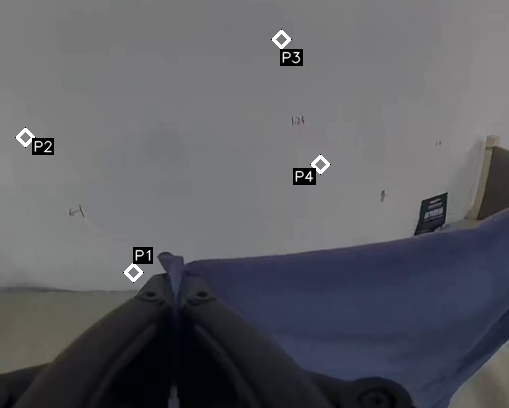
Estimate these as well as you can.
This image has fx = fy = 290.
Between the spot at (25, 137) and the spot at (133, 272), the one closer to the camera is the spot at (25, 137).
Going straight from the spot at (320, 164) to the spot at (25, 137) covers 83.5 cm.
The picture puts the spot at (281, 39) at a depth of 66.8 cm.
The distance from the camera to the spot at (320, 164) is 85.2 cm.
